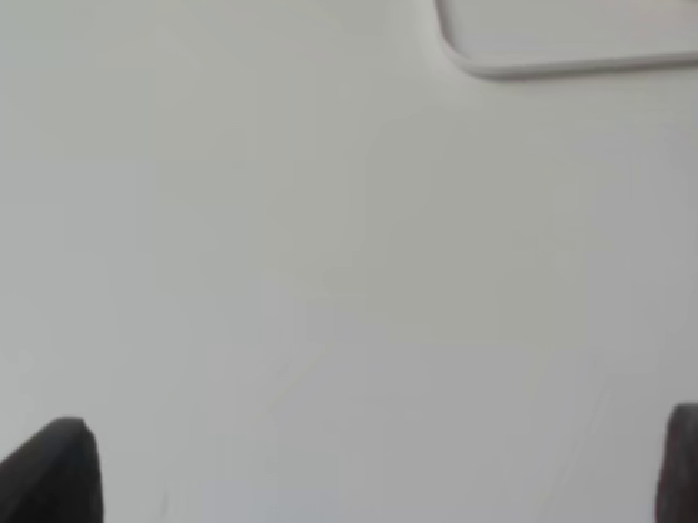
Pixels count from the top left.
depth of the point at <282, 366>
401 millimeters
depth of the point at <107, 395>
393 millimeters
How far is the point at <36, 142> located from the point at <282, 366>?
196 millimeters
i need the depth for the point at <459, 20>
534 millimeters
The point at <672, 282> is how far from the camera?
430 millimeters
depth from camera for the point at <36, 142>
476 millimeters
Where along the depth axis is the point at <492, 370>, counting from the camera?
401 millimeters
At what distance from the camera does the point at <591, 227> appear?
448 millimeters
